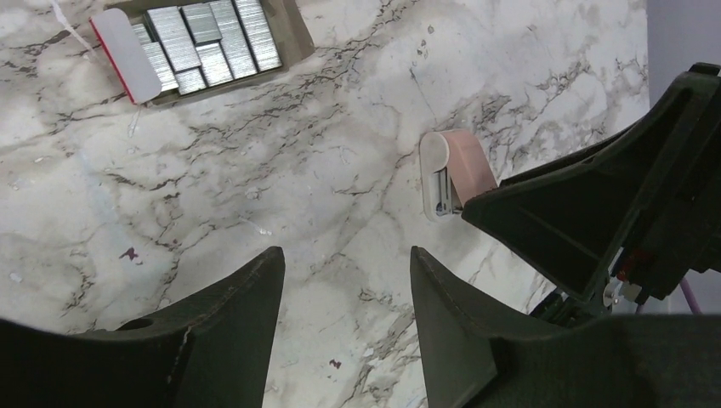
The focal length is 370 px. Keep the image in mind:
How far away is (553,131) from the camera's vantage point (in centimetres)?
35.2

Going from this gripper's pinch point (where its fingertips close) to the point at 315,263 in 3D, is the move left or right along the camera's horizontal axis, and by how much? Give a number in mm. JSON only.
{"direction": "left", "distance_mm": 21}

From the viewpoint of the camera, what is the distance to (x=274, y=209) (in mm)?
201

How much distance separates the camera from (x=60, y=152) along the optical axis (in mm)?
147

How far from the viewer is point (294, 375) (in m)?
0.220

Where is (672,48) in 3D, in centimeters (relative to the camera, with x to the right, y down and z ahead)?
(38.7, -20.0, 45.7)

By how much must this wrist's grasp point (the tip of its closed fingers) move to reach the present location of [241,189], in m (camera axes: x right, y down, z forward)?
(-0.056, -0.029, 0.040)

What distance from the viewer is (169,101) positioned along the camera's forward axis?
0.164 meters

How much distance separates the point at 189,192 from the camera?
0.576 feet

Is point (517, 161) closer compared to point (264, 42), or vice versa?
point (264, 42)

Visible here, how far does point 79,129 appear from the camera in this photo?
14.9 cm

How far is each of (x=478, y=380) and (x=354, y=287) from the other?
0.582 feet

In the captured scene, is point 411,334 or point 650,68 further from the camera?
point 650,68

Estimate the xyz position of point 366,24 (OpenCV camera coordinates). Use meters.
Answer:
(0.002, -0.111, 0.222)

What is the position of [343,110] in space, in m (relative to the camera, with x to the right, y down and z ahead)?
(-0.012, -0.058, 0.219)

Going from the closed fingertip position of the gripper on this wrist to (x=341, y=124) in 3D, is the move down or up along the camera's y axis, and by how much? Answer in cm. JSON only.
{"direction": "up", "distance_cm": 6.9}

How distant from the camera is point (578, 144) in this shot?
1.258ft

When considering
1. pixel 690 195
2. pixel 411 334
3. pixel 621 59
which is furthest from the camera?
pixel 621 59

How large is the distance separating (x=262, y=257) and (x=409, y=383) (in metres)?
0.199

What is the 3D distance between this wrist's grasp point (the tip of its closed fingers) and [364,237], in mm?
89

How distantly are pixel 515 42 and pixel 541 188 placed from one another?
183 mm

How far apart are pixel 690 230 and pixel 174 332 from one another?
0.597ft

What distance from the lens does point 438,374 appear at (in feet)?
0.314

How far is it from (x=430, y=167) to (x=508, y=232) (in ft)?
0.240

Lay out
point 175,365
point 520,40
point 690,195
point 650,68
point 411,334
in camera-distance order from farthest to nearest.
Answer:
point 650,68
point 520,40
point 411,334
point 690,195
point 175,365

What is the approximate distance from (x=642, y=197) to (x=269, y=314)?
149mm

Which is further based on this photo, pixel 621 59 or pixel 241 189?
pixel 621 59
